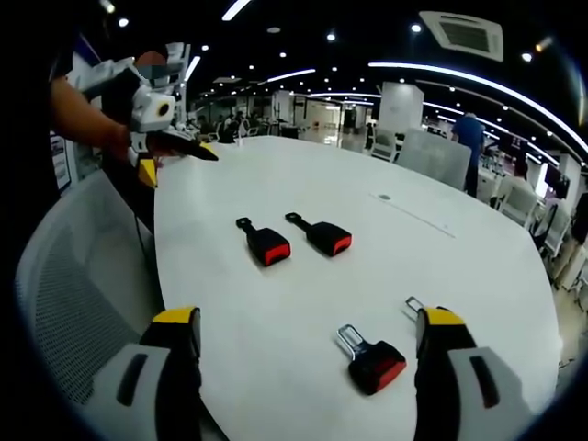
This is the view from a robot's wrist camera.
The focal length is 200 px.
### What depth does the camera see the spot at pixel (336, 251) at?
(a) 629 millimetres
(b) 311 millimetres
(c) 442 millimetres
b

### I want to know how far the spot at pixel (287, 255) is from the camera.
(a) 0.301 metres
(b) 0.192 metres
a

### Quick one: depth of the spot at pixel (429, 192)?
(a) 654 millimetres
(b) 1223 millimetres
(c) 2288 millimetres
a

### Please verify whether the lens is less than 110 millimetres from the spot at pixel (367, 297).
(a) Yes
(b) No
b

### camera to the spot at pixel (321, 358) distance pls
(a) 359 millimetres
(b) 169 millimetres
b

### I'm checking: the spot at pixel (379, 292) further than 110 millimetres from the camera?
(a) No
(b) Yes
b

